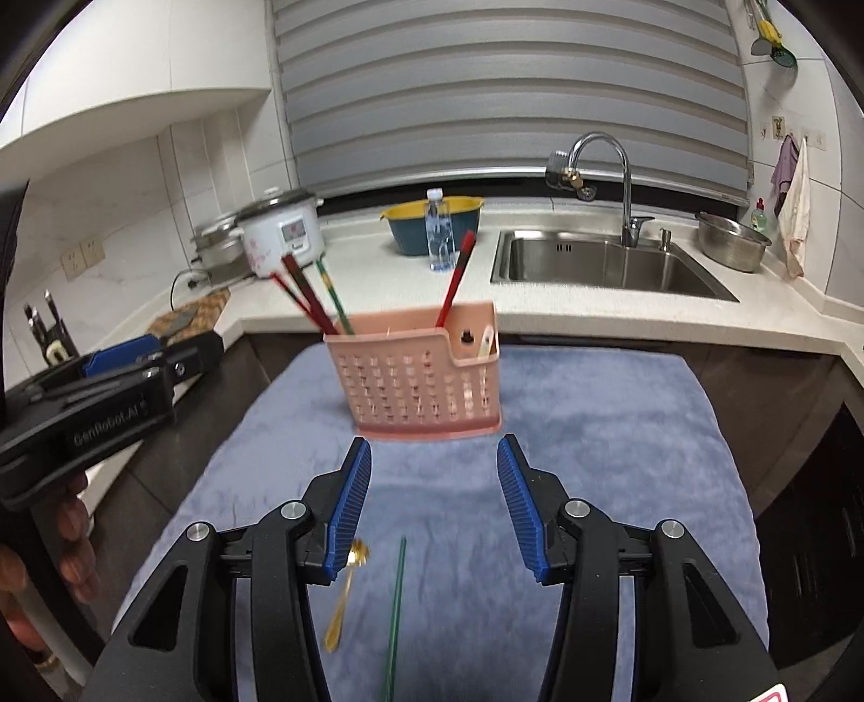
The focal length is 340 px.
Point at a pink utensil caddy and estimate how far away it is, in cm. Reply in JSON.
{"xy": [422, 384], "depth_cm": 35.8}
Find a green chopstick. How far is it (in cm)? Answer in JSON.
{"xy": [395, 613], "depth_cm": 22.9}
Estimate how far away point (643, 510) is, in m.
0.263
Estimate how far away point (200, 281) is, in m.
1.035
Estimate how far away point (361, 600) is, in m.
0.243
